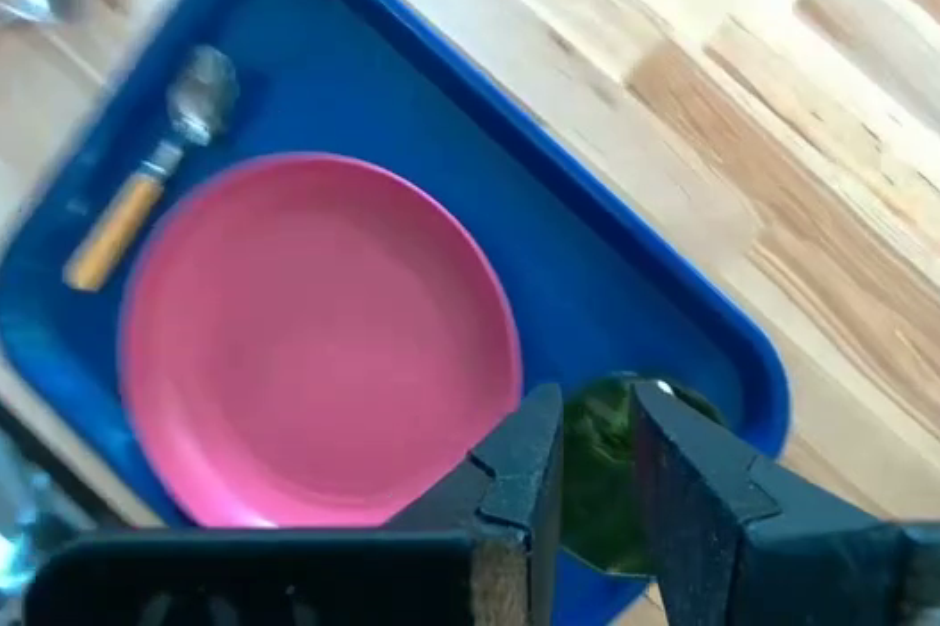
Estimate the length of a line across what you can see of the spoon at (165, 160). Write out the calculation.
Actual size ≈ 18.6 cm
Opposite edges: (89, 289), (227, 57)
Apparent size = √((227 - 89)² + (289 - 57)²) = 270 px
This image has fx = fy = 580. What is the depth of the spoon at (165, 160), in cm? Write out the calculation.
Distance = focal length × actual size / apparent size = 580 × 18.6 / 270 = 40.0 cm
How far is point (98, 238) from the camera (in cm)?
38.8
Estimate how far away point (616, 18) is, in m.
0.34
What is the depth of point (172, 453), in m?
0.36
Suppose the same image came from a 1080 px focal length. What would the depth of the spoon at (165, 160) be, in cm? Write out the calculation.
Distance = focal length × actual size / apparent size = 1080 × 18.6 / 270 = 74.4 cm
